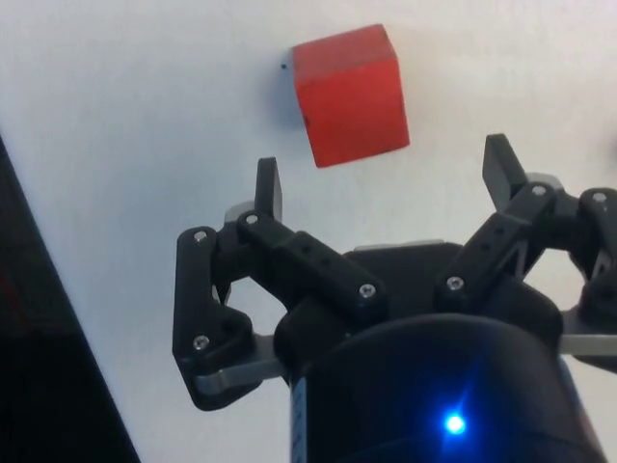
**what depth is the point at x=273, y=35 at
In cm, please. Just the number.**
31.3

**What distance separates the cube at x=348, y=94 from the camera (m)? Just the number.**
0.279

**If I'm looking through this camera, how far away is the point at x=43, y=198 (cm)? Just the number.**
37.0

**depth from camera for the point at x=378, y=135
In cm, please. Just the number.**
29.3

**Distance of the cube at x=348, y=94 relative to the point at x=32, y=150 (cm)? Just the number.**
19.7

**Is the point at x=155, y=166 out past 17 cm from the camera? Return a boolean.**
True

